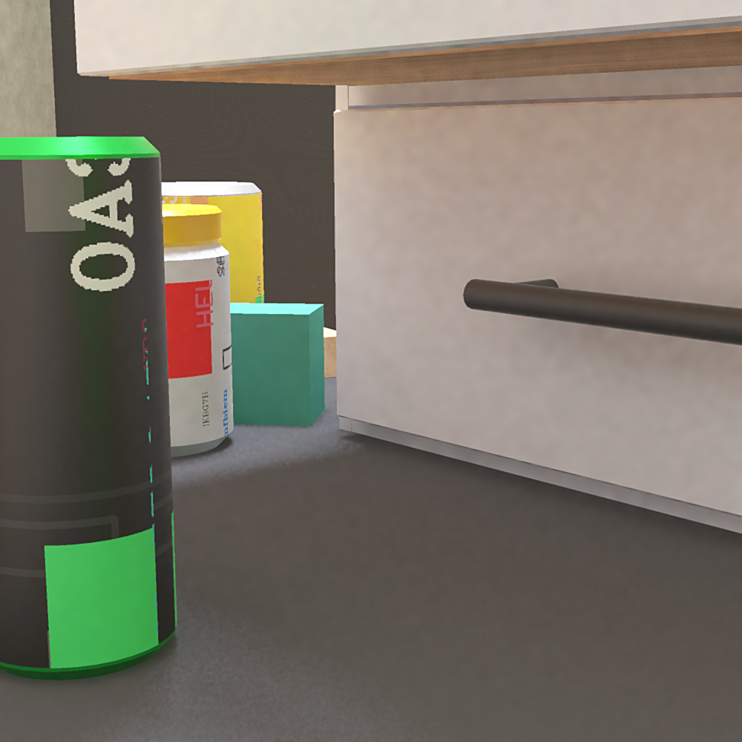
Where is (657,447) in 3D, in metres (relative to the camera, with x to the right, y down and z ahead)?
(0.099, 0.026, 0.445)

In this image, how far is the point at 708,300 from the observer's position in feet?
1.384

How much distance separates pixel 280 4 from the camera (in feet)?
1.242

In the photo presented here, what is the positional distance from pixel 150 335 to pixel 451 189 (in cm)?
21.6

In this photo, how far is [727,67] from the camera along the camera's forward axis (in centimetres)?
41.9

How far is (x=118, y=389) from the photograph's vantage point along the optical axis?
1.022ft

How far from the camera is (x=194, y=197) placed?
0.635m

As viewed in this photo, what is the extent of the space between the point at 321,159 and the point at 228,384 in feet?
12.402

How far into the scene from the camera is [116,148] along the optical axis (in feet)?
0.999

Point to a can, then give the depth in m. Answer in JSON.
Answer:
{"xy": [83, 409], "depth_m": 0.307}

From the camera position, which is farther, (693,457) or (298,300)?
(298,300)

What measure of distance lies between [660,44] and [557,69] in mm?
119

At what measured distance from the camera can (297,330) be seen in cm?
59.6

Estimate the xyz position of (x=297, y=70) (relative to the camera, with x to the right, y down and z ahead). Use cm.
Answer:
(-2.4, -10.0, 42.7)

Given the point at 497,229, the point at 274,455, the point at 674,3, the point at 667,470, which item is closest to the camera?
the point at 674,3

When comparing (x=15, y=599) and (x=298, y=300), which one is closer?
(x=15, y=599)

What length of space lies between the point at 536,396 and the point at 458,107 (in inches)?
4.58

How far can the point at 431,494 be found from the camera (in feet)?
1.598
